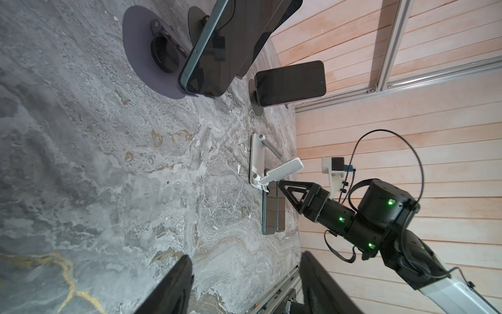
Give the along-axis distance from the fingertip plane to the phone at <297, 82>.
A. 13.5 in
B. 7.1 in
A

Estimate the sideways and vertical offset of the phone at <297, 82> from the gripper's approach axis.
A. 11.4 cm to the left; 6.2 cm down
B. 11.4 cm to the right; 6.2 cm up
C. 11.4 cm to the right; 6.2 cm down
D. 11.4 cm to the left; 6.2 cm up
B

